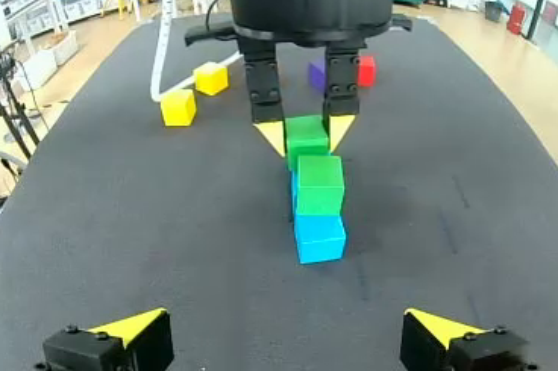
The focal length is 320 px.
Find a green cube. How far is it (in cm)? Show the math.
Pixel: (320, 179)
Edge pixels: (319, 156), (319, 215)
Size in pixels = 215 − 156 = 59 px
Real size ≈ 4.0 cm
Depth = focal length × real size ÷ size in pixels = 320 × 4.0 ÷ 59 = 21.7 cm
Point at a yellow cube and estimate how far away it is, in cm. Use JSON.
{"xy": [178, 106], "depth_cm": 31.7}
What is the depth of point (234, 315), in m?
0.204
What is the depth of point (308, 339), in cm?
19.4
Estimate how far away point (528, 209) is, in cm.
26.3
